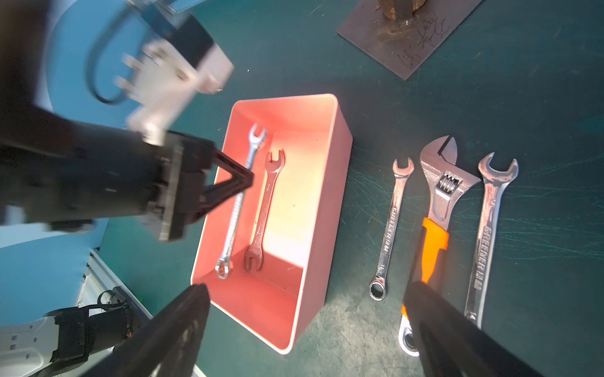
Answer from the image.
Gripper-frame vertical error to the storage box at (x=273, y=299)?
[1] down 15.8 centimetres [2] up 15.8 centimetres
1

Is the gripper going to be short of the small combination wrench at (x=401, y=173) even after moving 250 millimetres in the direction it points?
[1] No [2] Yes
1

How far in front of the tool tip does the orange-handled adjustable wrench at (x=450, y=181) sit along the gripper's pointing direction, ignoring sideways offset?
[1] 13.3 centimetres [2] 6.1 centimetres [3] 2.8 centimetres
1

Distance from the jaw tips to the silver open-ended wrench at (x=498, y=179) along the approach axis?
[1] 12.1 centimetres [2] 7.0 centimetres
1

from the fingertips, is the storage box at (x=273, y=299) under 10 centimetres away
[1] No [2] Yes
1

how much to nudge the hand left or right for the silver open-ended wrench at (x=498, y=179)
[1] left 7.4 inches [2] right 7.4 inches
2

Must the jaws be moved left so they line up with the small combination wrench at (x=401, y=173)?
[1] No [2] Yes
1

